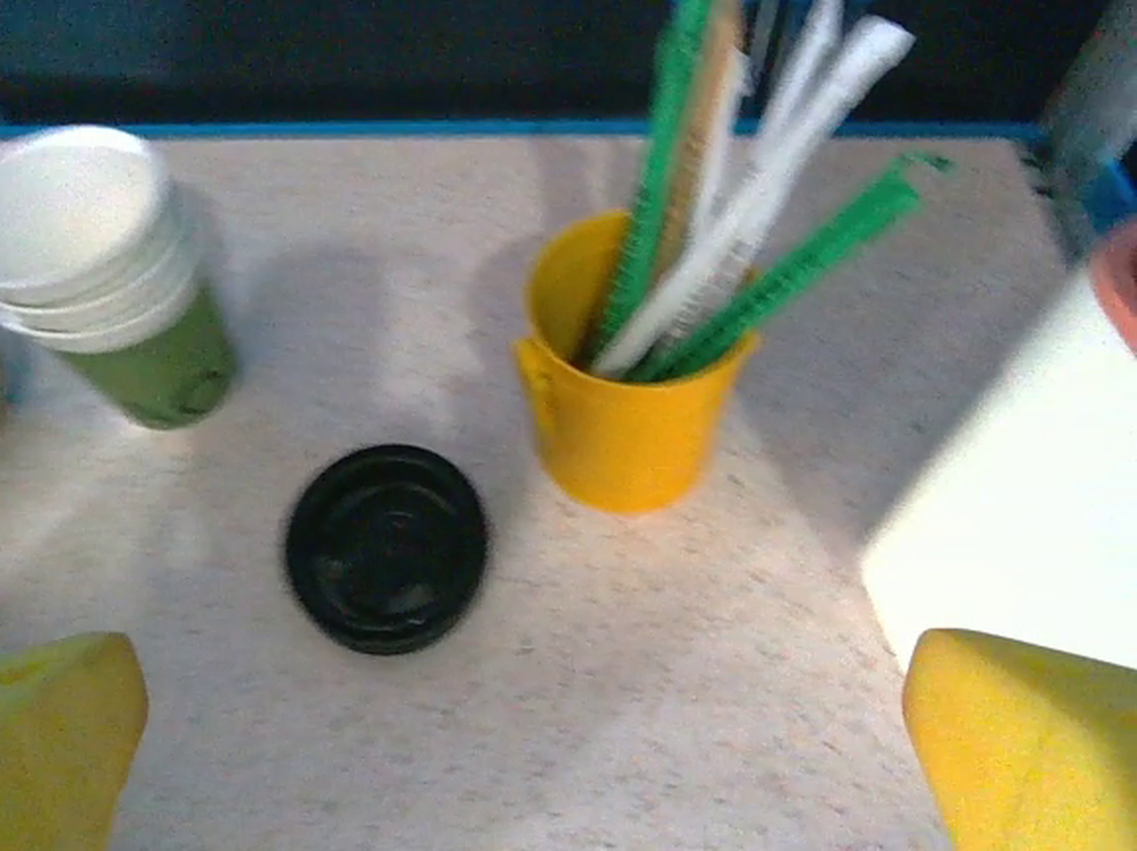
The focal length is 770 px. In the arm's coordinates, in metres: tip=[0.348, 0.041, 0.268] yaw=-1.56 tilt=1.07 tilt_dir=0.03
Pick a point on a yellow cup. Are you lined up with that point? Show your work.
Yellow cup: at (627, 448)
Where the gripper would land if lowered straight down: (539, 845)
Gap right in the picture ≈ 0.041 m
Gap up in the picture ≈ 0.140 m
Picture right, in the arm's axes = (cos(yaw), sin(yaw)) = (cos(-1.56), sin(-1.56)) = (0.011, -1.000)
Picture up, in the arm's axes = (-sin(yaw), cos(yaw)) = (1.000, 0.011)
Move = gap right × picture right + gap up × picture up = 0.041 × (0.011, -1.000) + 0.140 × (1.000, 0.011) = (0.140, -0.039) m
Goal = tip + move = (0.348, 0.041) + (0.140, -0.039) = (0.488, 0.002) m
Distance to move = √(0.140² + (-0.039)²) = 0.145 m
Lined up (within 0.02 m)? 0.145 ≥ 0.02, so no
